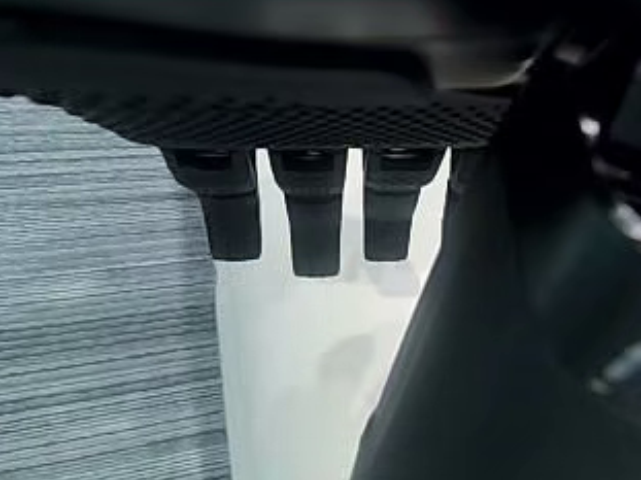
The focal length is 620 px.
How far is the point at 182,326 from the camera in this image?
70.3 centimetres

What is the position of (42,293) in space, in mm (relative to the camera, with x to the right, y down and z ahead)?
(-294, 56, 696)

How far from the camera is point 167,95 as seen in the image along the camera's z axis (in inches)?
2.74

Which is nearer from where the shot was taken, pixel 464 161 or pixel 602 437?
pixel 602 437

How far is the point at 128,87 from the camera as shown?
2.66 inches

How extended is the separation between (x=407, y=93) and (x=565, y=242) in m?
0.024

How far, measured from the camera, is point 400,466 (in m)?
0.085

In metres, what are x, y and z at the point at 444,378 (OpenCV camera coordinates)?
(0.015, 0.017, 0.077)

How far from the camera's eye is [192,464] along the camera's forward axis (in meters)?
0.670

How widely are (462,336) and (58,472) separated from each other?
26.81 inches

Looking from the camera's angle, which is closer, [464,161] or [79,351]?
[464,161]

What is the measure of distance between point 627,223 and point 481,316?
0.019m

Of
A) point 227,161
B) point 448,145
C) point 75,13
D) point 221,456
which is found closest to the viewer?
point 75,13

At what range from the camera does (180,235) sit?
2.372 ft

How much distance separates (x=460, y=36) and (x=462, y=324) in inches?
1.33

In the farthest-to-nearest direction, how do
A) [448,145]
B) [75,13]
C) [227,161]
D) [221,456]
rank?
[221,456], [227,161], [448,145], [75,13]

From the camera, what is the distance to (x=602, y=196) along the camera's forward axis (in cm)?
6.0

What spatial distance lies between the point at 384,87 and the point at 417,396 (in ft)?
0.134

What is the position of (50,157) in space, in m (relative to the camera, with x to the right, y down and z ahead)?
(-0.301, -0.094, 0.726)

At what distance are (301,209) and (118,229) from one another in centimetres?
61.0

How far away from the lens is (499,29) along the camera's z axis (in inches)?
2.28

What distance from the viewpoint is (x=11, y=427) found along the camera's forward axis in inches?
26.02

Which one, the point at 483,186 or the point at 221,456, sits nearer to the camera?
the point at 483,186
